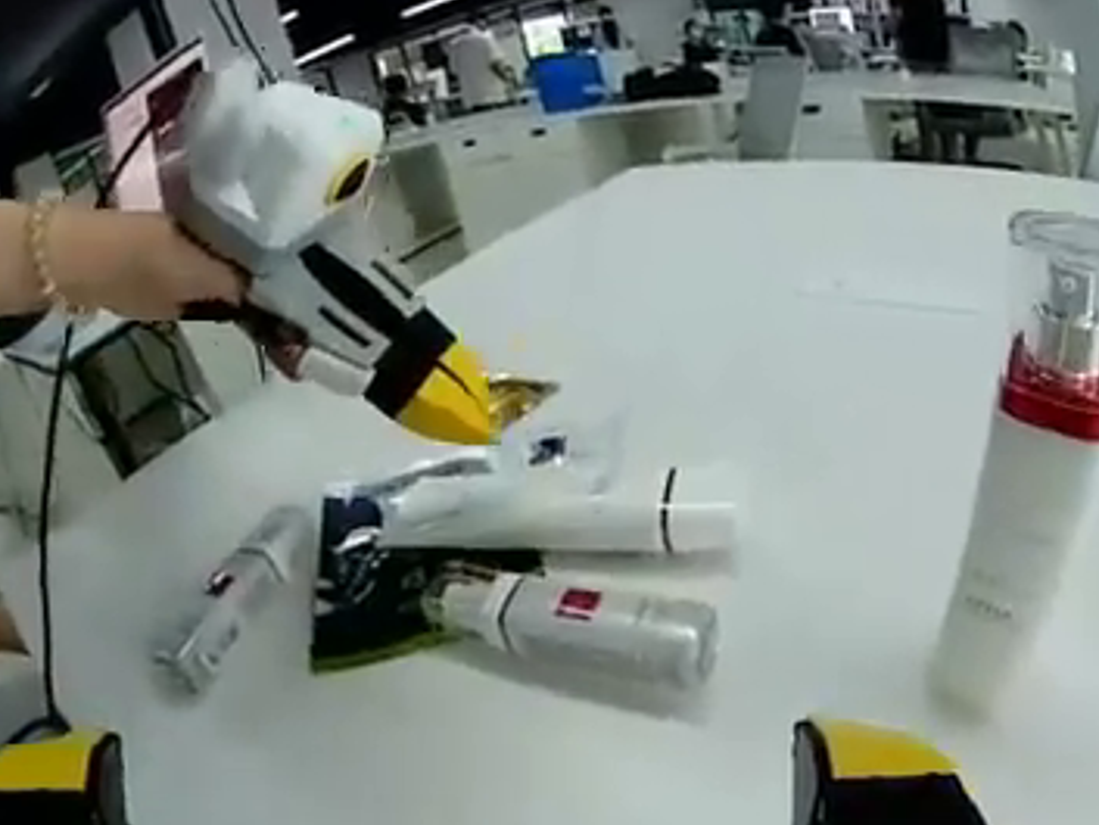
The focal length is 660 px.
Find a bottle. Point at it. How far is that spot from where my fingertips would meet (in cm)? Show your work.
Where the fingertips would meet: pixel (509, 714), depth ≈ 12.8 cm
Bottle: pixel (543, 617), depth ≈ 25.1 cm
Forward = object depth − fingertip depth = 25.1 − 12.8 = 12.3 cm
Right of the fingertips ≈ 2.3 cm
Down from the fingertips ≈ 1.2 cm
Straight-line distance = √(forward² + right² + down²) = √(12.3² + 2.3² + 1.2²) = 12.6 cm
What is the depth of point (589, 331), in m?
0.539
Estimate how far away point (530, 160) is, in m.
2.646
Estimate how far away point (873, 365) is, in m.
0.374
